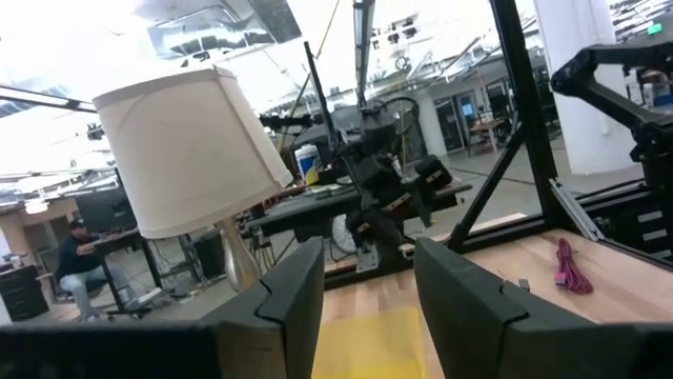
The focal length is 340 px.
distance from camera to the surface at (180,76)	50 centimeters
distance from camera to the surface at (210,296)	353 centimeters
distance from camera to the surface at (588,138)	345 centimeters
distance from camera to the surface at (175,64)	363 centimeters
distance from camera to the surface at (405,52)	462 centimeters
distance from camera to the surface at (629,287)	49 centimeters
